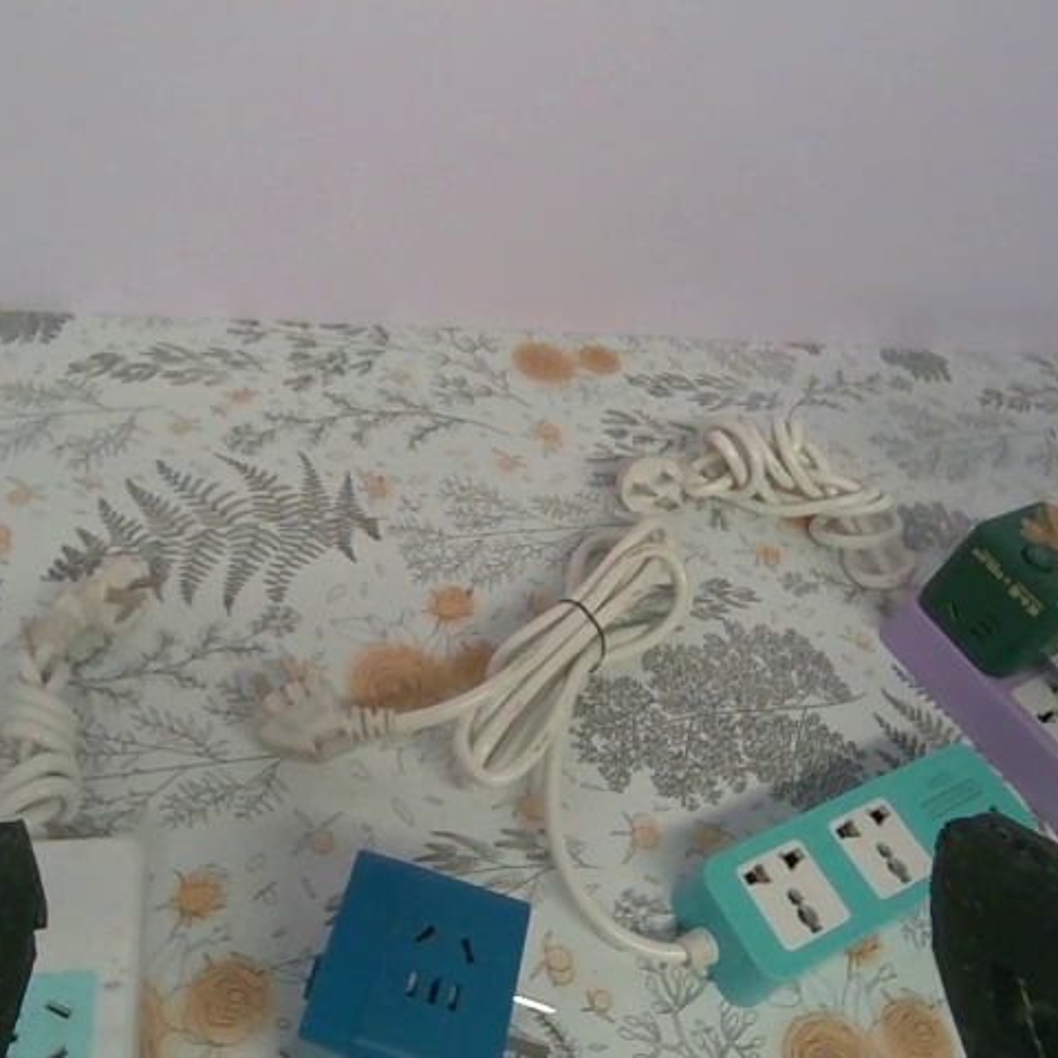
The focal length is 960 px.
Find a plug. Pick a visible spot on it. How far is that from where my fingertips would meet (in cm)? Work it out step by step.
Where the fingertips would meet: at (478, 871), depth ~ 9.5 cm
Plug: at (413, 975), depth ~ 28.2 cm
Ahead = object depth - fingertip depth = 28.2 - 9.5 = 18.7 cm
Right of the fingertips ~ -1.6 cm
Down from the fingertips ~ 9.9 cm
Distance = sqrt(ahead**2 + right**2 + down**2) = sqrt(18.7**2 + (-1.6)**2 + 9.9**2) = 21.2 cm
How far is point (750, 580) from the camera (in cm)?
50.9
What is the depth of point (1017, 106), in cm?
56.6
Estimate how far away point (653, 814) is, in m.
0.402
